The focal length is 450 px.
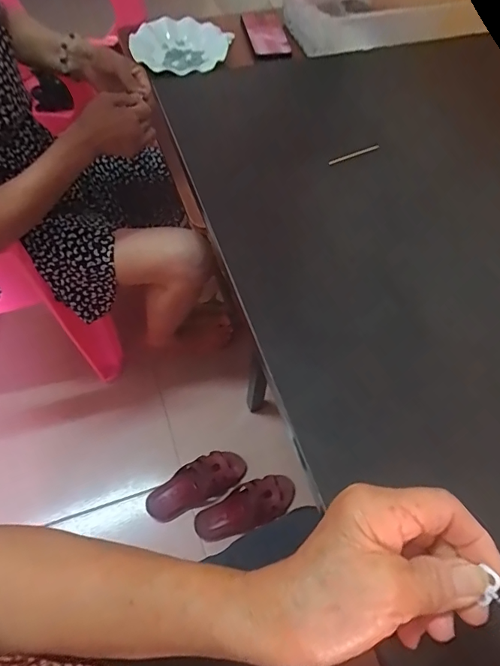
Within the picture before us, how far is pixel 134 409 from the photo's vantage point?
1117 millimetres

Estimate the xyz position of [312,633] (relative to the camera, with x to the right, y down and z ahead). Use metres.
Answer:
(0.027, 0.131, 0.197)

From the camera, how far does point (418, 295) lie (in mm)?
503

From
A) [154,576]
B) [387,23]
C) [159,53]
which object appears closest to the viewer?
[154,576]

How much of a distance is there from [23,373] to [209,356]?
478 mm

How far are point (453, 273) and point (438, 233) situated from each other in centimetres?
5.2

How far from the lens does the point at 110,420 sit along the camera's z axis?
113.3cm

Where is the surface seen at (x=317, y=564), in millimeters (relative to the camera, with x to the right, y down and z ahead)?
(31, 106, 207)

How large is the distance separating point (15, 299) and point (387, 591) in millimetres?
845

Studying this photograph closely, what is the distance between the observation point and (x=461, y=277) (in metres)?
0.51

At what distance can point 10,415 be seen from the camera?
1.16 metres

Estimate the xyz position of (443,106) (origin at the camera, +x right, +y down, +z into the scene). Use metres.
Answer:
(0.216, -0.253, 0.508)

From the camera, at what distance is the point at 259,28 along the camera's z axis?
1006mm

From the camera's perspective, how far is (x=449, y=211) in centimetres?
48.0

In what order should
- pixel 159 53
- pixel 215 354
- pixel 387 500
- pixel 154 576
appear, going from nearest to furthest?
1. pixel 387 500
2. pixel 154 576
3. pixel 159 53
4. pixel 215 354

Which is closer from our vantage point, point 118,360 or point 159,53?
point 159,53

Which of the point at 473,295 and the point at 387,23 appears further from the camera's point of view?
the point at 387,23

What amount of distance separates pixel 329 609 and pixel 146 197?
3.041ft

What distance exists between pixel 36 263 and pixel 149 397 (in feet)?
1.51

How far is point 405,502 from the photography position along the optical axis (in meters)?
0.21

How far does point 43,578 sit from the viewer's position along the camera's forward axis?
10.03 inches

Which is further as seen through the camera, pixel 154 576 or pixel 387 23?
pixel 387 23
